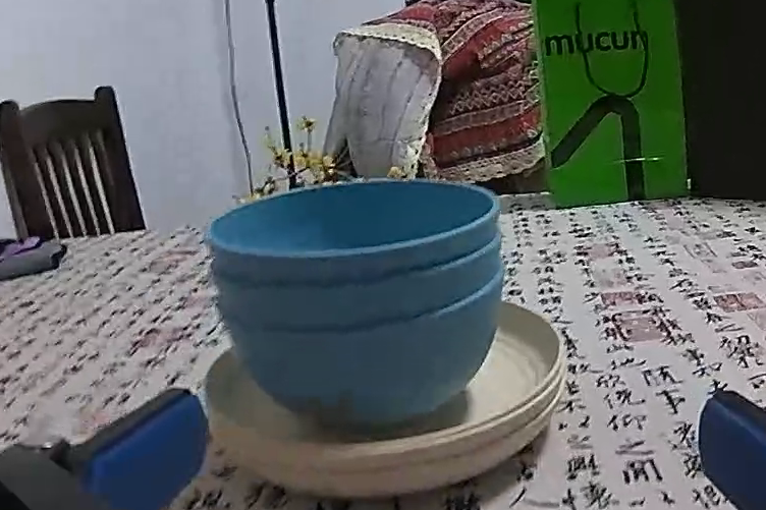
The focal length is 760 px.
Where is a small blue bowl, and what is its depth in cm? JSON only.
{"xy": [376, 376], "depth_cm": 33.8}
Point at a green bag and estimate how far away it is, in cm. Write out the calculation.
Pixel: (607, 41)
Endpoints: (542, 97), (680, 85)
Size in the image = √((680 - 542)² + (97 - 85)²) = 139 px
Physical size ≈ 17.3 cm
Distance = focal length × physical size / size in the image = 760 × 17.3 / 139 = 94.6 cm
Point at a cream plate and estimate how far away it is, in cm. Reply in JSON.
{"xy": [460, 432], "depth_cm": 33.0}
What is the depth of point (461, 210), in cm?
41.9
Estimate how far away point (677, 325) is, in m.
0.524
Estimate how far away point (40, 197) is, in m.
1.205
